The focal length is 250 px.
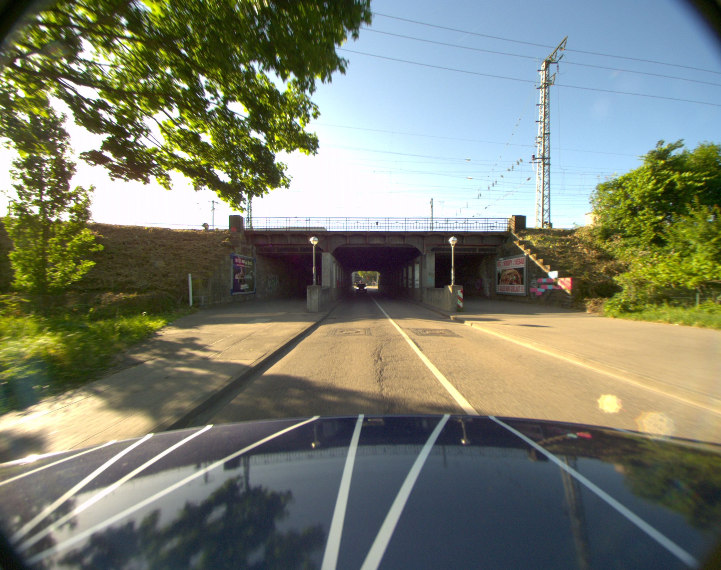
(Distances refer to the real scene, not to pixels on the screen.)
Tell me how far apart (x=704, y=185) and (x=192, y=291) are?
2941 cm

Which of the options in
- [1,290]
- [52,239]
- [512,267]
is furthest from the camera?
[512,267]

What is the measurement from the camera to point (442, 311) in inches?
594

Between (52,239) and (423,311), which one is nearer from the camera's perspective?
(52,239)

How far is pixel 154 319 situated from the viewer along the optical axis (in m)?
9.82

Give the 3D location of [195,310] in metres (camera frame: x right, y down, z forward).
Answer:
(-8.71, 1.19, 13.24)

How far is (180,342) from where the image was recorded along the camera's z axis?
6843mm

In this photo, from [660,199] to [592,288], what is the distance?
7212mm

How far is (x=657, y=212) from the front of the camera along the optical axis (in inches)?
571

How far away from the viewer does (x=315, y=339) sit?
786 cm

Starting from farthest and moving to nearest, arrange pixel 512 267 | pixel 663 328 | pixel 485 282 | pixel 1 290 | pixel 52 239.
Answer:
pixel 485 282 > pixel 512 267 > pixel 1 290 > pixel 52 239 > pixel 663 328

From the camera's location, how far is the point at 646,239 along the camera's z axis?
14748mm

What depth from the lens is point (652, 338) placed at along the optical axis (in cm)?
688

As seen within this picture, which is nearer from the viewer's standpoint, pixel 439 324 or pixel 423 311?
pixel 439 324

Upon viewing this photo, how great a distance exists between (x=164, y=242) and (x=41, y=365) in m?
15.2

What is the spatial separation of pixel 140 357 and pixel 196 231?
54.8ft

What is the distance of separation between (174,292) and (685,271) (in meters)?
23.7

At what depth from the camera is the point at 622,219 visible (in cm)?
1599

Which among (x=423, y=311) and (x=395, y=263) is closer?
(x=423, y=311)

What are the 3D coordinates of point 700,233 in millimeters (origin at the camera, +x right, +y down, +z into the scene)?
(11922, -1888, 8908)

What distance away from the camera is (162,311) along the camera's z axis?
36.9 ft

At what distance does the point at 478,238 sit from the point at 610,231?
782 centimetres

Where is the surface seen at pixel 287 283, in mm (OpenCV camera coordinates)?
(-8700, -533, 29592)
